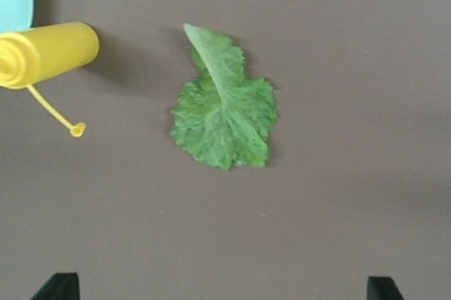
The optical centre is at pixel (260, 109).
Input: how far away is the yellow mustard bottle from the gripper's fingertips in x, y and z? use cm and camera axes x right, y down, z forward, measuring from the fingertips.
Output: [-17.3, -10.7, 24.9]
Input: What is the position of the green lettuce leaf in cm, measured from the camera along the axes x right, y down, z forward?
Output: [-3.9, 0.1, 52.3]
